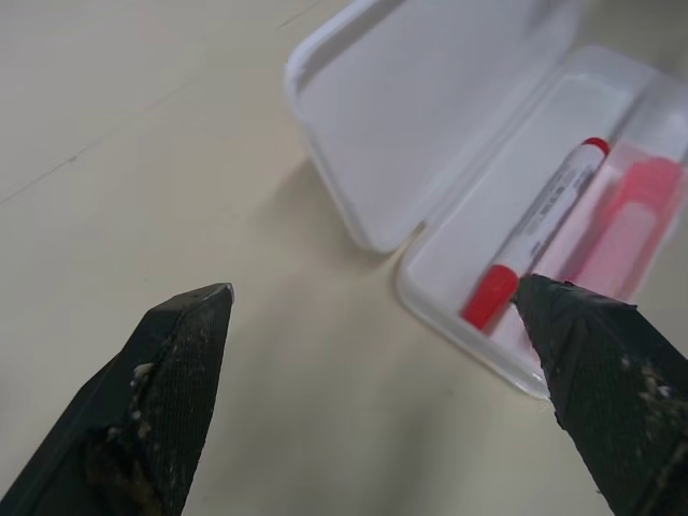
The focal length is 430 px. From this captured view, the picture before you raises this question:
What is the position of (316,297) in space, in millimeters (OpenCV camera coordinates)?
(-12, 16, 188)

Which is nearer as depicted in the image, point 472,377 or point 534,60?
point 472,377

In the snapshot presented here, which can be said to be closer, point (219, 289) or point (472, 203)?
point (219, 289)

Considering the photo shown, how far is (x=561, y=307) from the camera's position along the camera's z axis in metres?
0.083

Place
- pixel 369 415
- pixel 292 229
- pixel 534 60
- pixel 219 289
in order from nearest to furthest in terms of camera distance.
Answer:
pixel 219 289
pixel 369 415
pixel 292 229
pixel 534 60

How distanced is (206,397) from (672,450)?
76mm

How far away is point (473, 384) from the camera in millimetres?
174

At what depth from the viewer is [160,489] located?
0.208ft

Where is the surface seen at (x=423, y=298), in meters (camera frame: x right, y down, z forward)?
(0.035, 0.017, 0.190)

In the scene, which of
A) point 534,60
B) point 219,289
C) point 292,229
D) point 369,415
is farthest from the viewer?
point 534,60

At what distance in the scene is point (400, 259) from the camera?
19.8 centimetres

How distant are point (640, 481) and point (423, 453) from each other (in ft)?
0.344

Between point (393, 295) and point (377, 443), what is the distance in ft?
0.207

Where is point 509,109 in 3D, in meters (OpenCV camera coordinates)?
(0.094, -0.086, 0.239)

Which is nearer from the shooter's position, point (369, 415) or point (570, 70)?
point (369, 415)

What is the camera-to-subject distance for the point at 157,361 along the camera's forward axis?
6.4 centimetres

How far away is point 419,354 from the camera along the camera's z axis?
179 millimetres

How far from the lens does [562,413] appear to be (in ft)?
0.270

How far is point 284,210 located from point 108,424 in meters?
0.160

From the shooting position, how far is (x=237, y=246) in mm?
199

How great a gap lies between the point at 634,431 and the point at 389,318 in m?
0.124

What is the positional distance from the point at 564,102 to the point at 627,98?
0.123ft

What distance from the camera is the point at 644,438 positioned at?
62 mm
